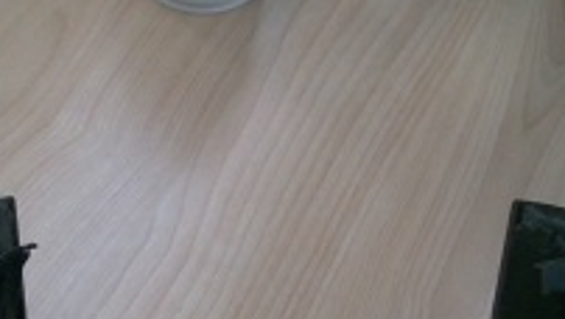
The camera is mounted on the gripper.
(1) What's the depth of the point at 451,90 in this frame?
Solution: 31.8cm
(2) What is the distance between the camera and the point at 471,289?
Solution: 27.1cm
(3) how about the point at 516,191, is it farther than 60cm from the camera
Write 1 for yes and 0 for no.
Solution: 0
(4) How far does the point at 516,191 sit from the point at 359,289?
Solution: 9.4cm
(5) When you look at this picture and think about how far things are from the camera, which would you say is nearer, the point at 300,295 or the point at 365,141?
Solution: The point at 300,295
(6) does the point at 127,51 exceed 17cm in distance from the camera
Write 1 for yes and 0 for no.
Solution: 1
